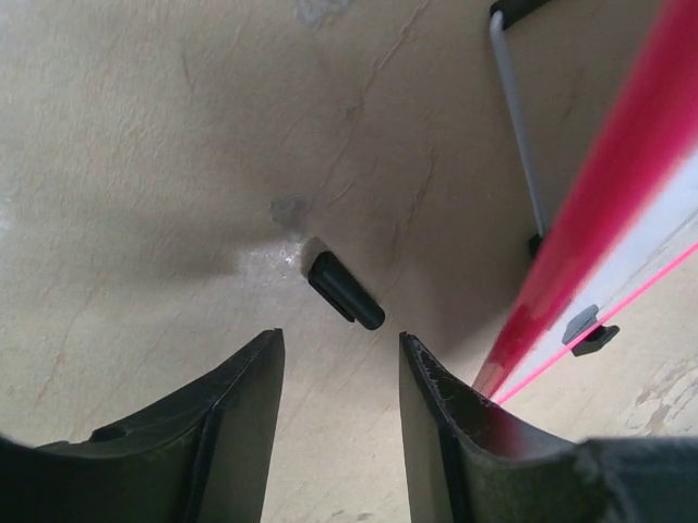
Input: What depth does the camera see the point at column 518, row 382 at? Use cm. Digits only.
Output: 27.1
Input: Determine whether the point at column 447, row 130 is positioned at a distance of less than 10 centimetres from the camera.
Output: no
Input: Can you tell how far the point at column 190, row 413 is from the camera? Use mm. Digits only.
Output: 84
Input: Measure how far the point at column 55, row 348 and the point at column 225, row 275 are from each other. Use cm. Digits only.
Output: 5.9
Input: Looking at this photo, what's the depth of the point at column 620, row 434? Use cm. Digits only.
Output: 35.9
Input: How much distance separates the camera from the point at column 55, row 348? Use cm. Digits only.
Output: 15.7
